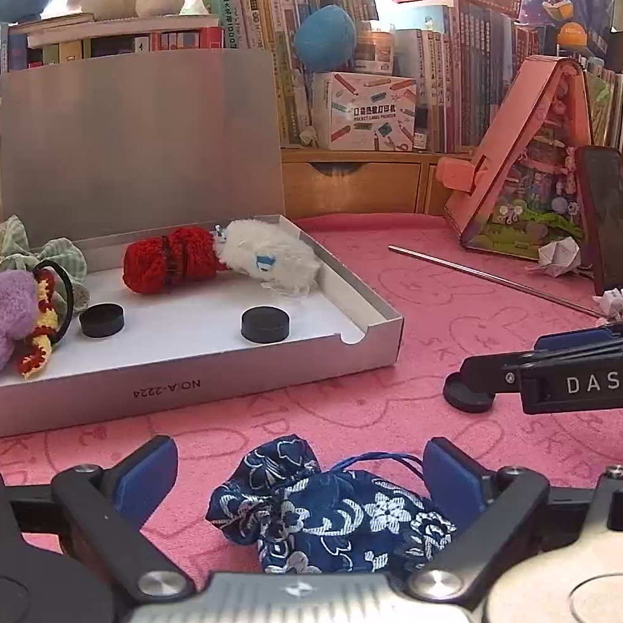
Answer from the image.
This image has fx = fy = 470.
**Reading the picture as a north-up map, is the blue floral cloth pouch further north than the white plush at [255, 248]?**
no

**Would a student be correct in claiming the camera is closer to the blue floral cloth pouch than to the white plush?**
yes

